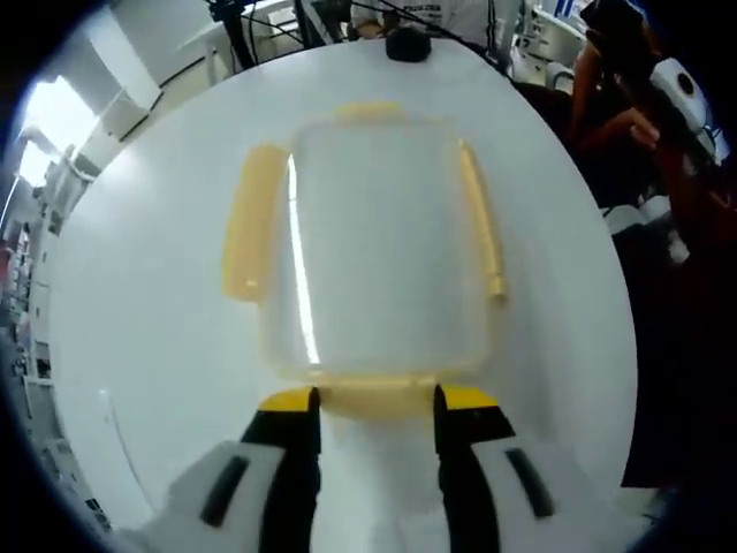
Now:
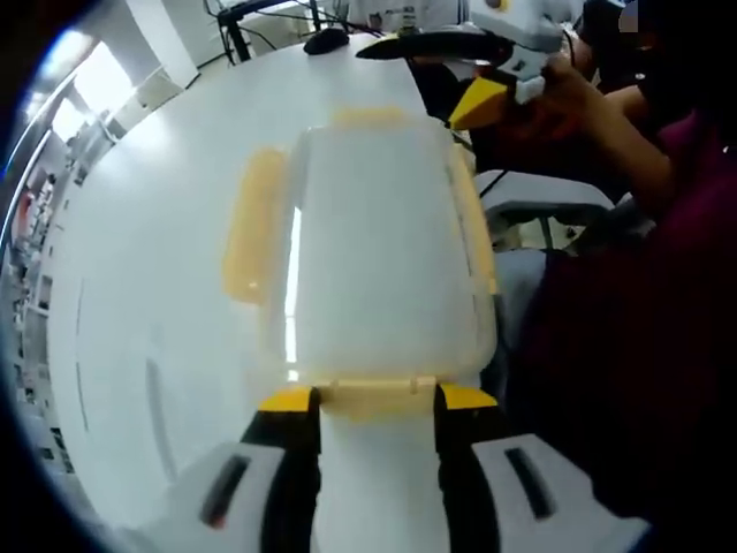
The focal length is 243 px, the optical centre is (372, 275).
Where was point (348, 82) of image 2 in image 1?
[500, 122]
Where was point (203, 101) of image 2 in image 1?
[242, 112]
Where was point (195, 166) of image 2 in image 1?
[333, 239]
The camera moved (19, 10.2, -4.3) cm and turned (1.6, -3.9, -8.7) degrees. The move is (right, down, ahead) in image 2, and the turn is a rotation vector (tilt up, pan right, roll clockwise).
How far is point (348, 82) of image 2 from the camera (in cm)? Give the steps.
In image 1: (500, 122)
Lens distortion: too large to triangulate
Depth ≈ 21.9 cm
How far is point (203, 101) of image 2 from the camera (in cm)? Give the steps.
In image 1: (242, 112)
Lens distortion: too large to triangulate
Depth ≈ 26.1 cm
